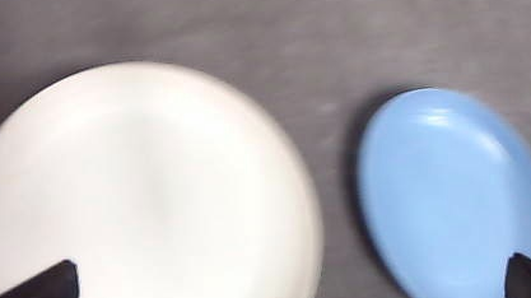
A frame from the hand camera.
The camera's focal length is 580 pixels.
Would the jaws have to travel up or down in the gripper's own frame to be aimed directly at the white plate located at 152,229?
down
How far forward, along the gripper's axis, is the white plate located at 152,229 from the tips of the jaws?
about 21.0 cm
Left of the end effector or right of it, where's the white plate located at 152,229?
left
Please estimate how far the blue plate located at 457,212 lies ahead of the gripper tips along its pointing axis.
about 31.8 cm
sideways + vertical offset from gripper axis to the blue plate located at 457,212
right 13.3 cm and down 15.5 cm
